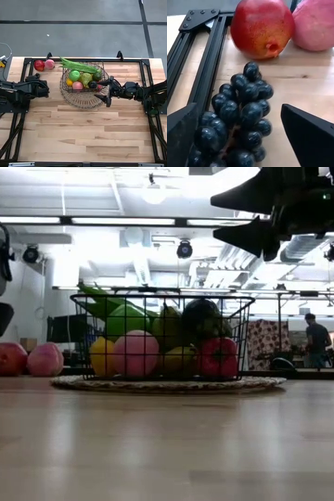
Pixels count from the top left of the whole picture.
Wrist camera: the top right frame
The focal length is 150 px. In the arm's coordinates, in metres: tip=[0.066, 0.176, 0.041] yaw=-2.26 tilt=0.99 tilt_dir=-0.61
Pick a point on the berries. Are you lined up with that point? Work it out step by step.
Berries: at (207, 136)
Where the gripper would land if it went straight down: (244, 122)
Gap right in the image: about -0.028 m
Gap up in the image: about -0.014 m
Image right, in the arm's axes = (cos(yaw), sin(yaw)) = (cos(-2.26), sin(-2.26)) = (-0.636, -0.772)
Image up, in the arm's axes = (-sin(yaw), cos(yaw)) = (0.772, -0.636)
Move = gap right * image right + gap up * image up = -0.028 * (-0.636, -0.772) + (-0.014) * (0.772, -0.636) = (0.007, 0.031) m
Goal = tip + move = (0.066, 0.176) + (0.007, 0.031) = (0.073, 0.207) m
Distance to move = sqrt(0.007^2 + 0.031^2) = 0.032 m
Lined up (within 0.02 m)? 0.032 >= 0.02, so no
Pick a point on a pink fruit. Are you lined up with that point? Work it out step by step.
Pink fruit: at (323, 23)
Where the gripper would land if it went straight down: (244, 122)
Gap right in the image: about 0.099 m
Gap up in the image: about 0.108 m
Image right, in the arm's axes = (cos(yaw), sin(yaw)) = (cos(-2.26), sin(-2.26)) = (-0.636, -0.772)
Image up, in the arm's axes = (-sin(yaw), cos(yaw)) = (0.772, -0.636)
Move = gap right * image right + gap up * image up = 0.099 * (-0.636, -0.772) + 0.108 * (0.772, -0.636) = (0.020, -0.145) m
Goal = tip + move = (0.066, 0.176) + (0.020, -0.145) = (0.086, 0.031) m
Distance to move = sqrt(0.020^2 + (-0.145)^2) = 0.146 m
Lined up (within 0.02 m)? 0.146 >= 0.02, so no
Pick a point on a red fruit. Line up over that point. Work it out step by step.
Red fruit: at (262, 28)
Where the gripper would land if it went straight down: (244, 122)
Gap right in the image: about 0.029 m
Gap up in the image: about 0.104 m
Image right, in the arm's axes = (cos(yaw), sin(yaw)) = (cos(-2.26), sin(-2.26)) = (-0.636, -0.772)
Image up, in the arm's axes = (-sin(yaw), cos(yaw)) = (0.772, -0.636)
Move = gap right * image right + gap up * image up = 0.029 * (-0.636, -0.772) + 0.104 * (0.772, -0.636) = (0.062, -0.089) m
Goal = tip + move = (0.066, 0.176) + (0.062, -0.089) = (0.128, 0.087) m
Distance to move = sqrt(0.062^2 + (-0.089)^2) = 0.108 m
Lined up before the move (within 0.02 m)? 0.108 >= 0.02, so no
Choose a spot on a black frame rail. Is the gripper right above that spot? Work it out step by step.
Black frame rail: at (206, 68)
Where the gripper would land if it went straight down: (244, 122)
Gap right in the image: about -0.045 m
Gap up in the image: about 0.088 m
Image right, in the arm's axes = (cos(yaw), sin(yaw)) = (cos(-2.26), sin(-2.26)) = (-0.636, -0.772)
Image up, in the arm's axes = (-sin(yaw), cos(yaw)) = (0.772, -0.636)
Move = gap right * image right + gap up * image up = -0.045 * (-0.636, -0.772) + 0.088 * (0.772, -0.636) = (0.097, -0.021) m
Goal = tip + move = (0.066, 0.176) + (0.097, -0.021) = (0.163, 0.155) m
Distance to move = sqrt(0.097^2 + (-0.021)^2) = 0.099 m
Lined up (within 0.02 m)? 0.099 >= 0.02, so no
